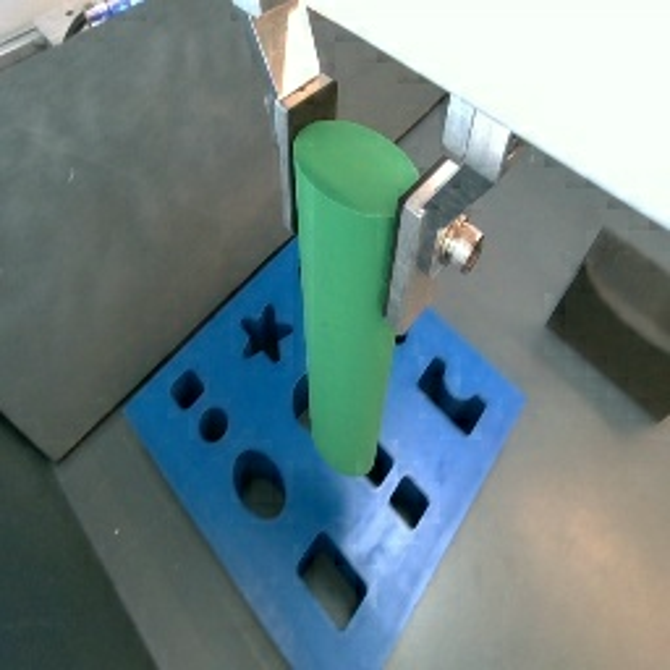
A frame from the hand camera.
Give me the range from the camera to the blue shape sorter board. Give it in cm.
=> 31.8
